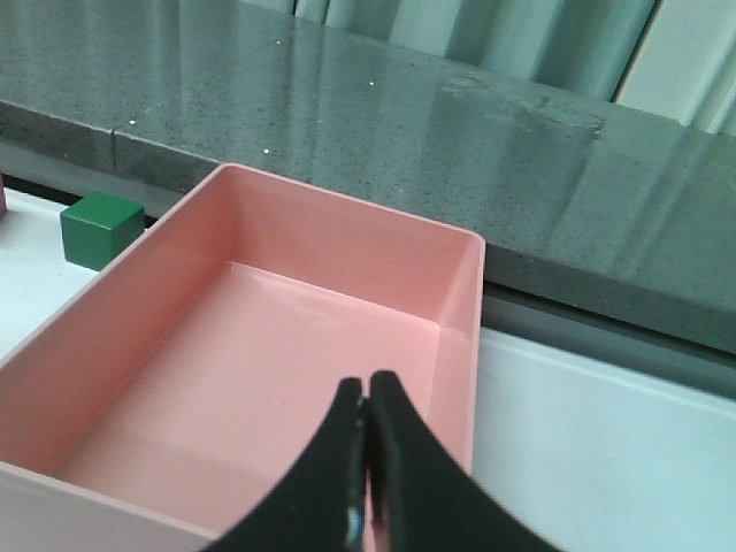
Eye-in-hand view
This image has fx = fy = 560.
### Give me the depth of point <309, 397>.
The depth is 42.8 centimetres.

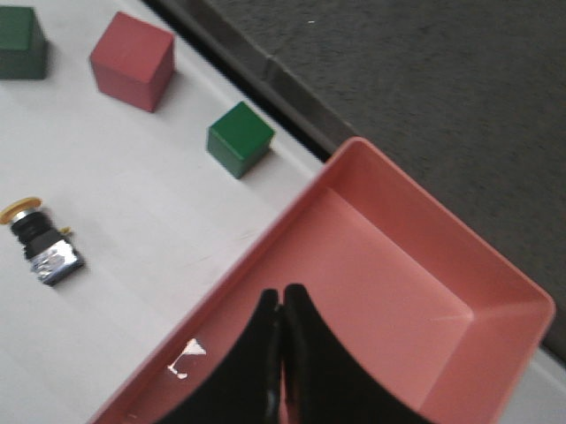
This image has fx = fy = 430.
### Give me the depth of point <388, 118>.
The depth is 40.4 centimetres.

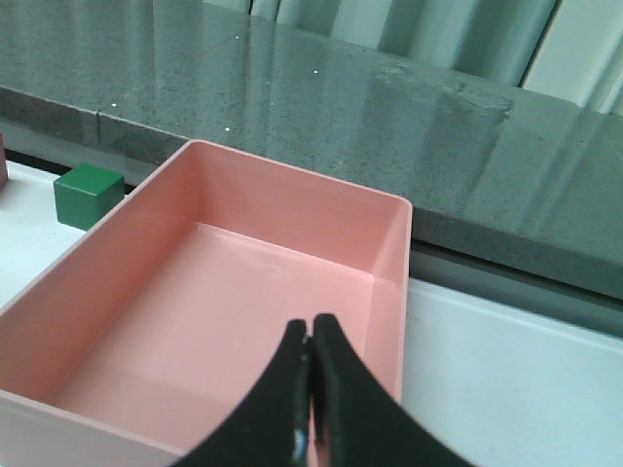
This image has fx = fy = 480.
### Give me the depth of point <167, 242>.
The depth is 49.1 centimetres.

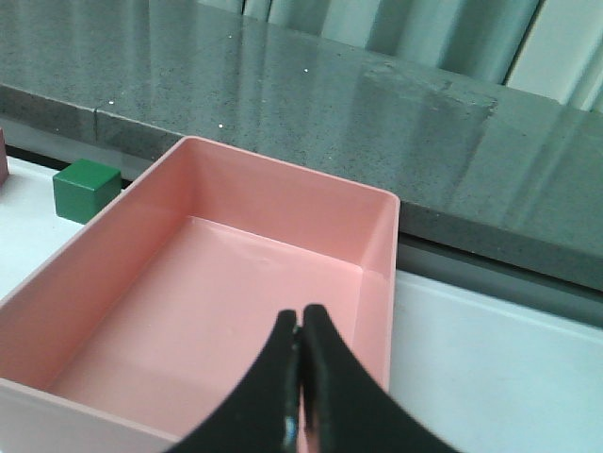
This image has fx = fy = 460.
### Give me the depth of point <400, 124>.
The depth is 69.2 centimetres.

